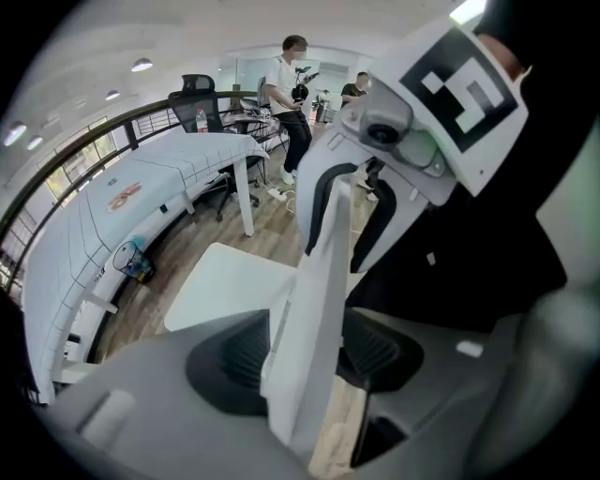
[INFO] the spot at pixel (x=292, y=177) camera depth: 1631 millimetres
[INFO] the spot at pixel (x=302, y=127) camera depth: 1193 millimetres
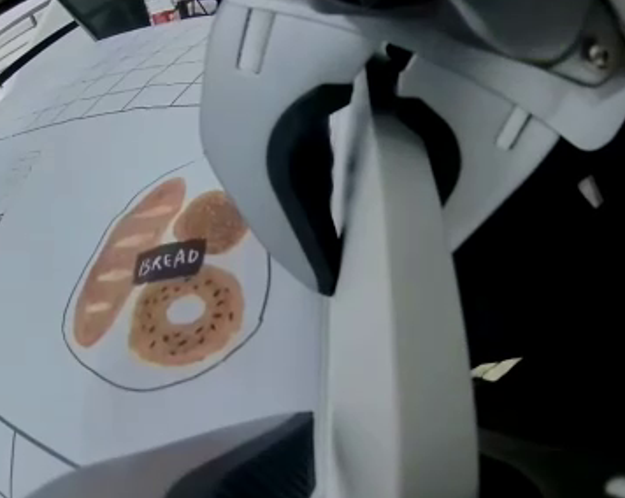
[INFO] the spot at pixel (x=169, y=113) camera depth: 240 millimetres
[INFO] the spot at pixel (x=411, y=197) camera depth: 80 millimetres
